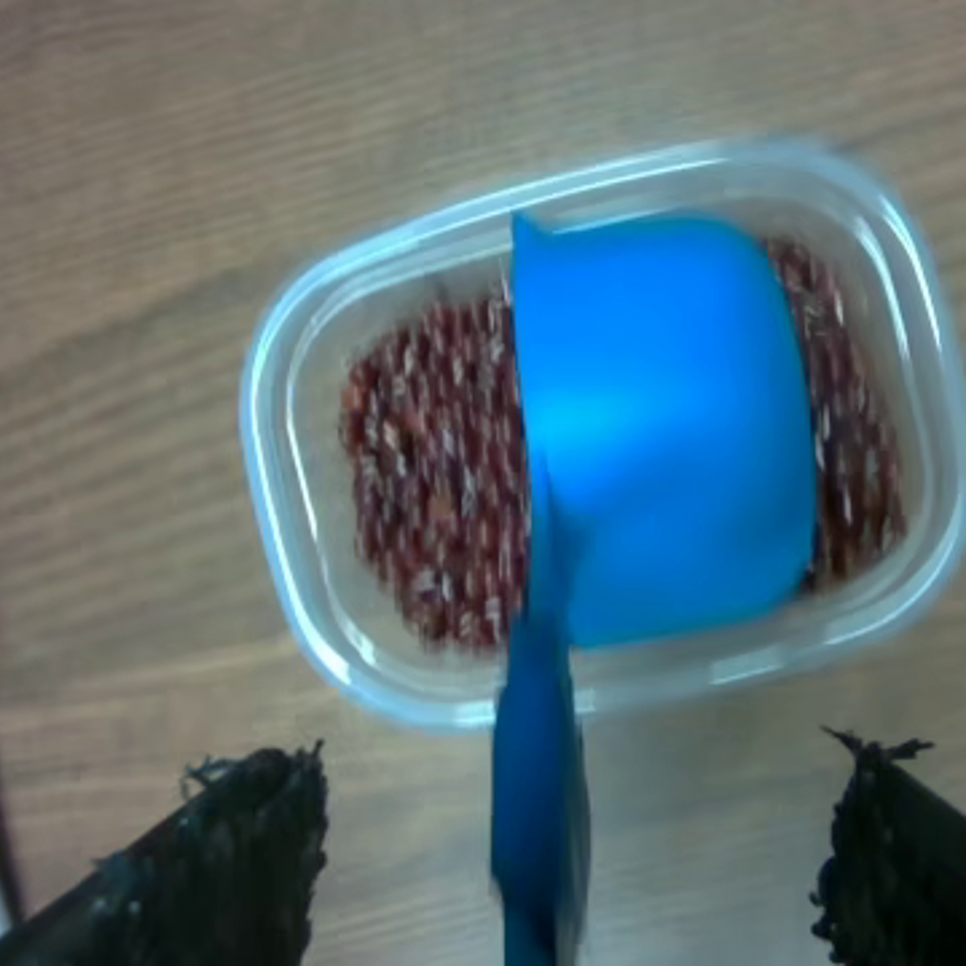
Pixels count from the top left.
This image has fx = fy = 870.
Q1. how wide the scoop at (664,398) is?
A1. 48 millimetres

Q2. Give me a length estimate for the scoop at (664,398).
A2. 76 millimetres.

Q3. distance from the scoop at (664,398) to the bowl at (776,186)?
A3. 80 millimetres or so.

